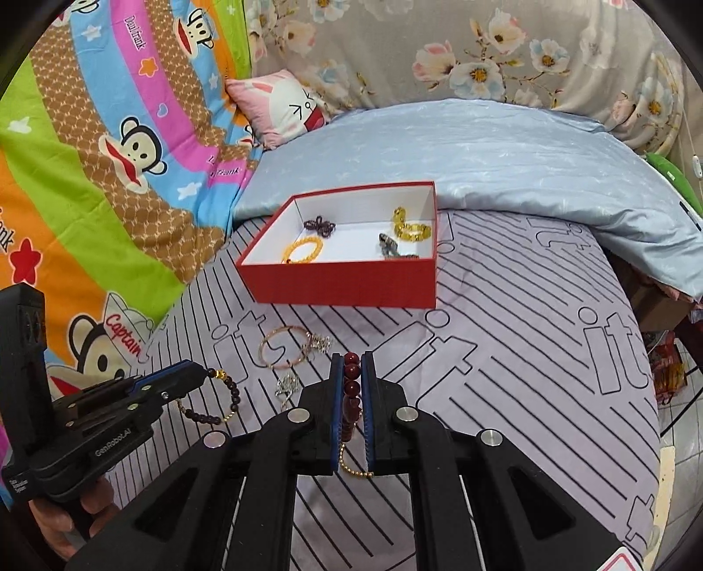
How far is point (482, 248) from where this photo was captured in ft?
1.05

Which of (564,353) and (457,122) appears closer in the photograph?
(564,353)

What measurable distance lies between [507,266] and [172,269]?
56.9cm

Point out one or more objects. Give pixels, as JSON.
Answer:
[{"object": "silvery chain", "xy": [321, 343]}, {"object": "maroon bead bracelet", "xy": [352, 374]}]

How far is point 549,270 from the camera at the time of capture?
0.27 meters

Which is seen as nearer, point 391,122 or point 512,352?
point 512,352

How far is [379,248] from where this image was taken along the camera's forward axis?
0.37 m

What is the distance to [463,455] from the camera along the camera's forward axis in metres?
0.06

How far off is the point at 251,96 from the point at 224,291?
818mm

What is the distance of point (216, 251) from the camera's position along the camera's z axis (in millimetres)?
510

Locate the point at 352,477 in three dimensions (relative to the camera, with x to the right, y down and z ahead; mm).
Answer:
(-1, 143, 180)

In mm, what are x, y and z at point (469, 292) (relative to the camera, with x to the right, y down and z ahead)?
(126, -3, 278)

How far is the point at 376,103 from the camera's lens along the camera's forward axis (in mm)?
947

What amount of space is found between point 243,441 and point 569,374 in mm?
257

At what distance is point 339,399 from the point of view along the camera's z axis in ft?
0.29

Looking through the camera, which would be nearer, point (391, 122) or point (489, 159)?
point (489, 159)

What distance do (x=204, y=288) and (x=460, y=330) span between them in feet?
1.25

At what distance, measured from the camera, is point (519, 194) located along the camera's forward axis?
0.34 metres
